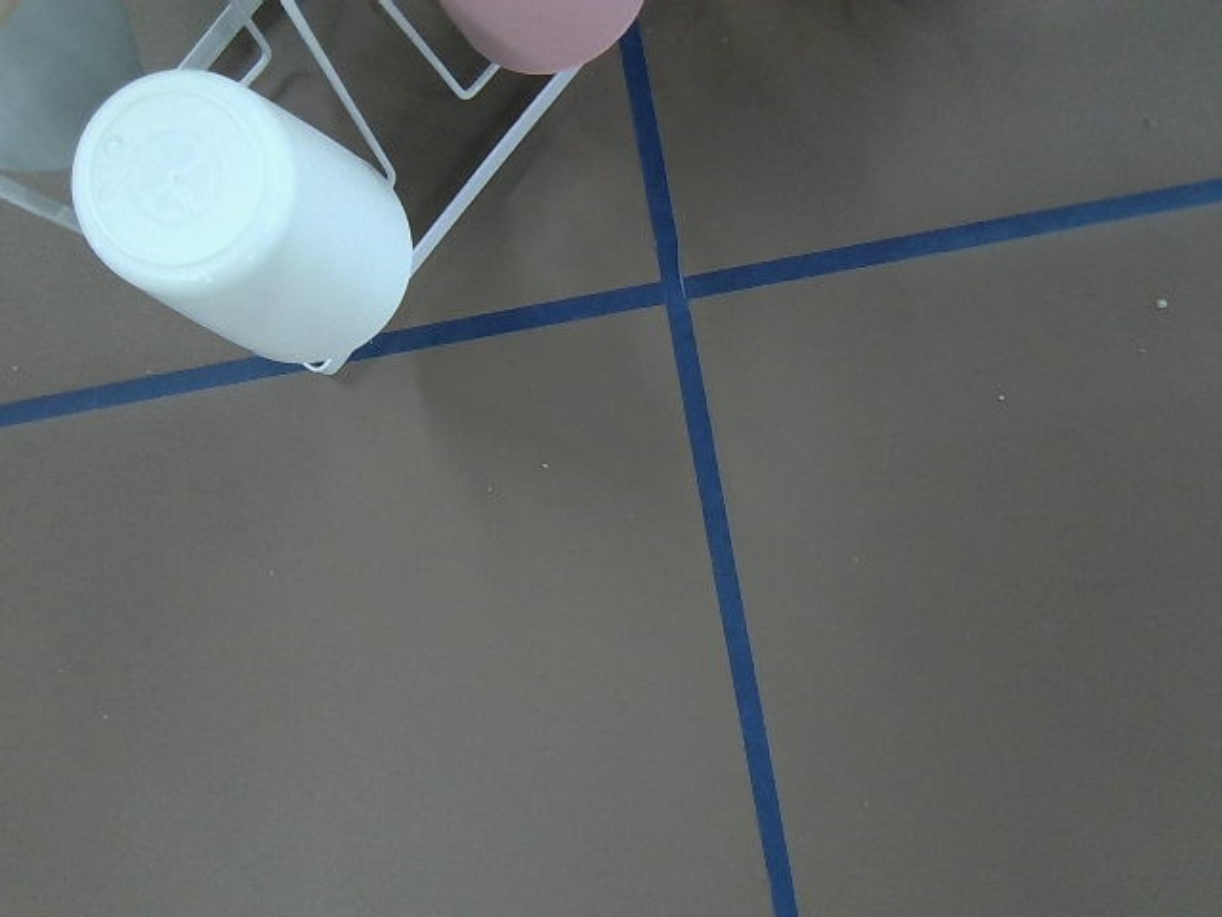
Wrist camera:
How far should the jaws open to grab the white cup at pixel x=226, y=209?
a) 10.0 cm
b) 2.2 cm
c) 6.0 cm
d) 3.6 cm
c
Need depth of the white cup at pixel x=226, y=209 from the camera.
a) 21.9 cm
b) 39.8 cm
a
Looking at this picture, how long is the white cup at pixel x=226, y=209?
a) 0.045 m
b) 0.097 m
b
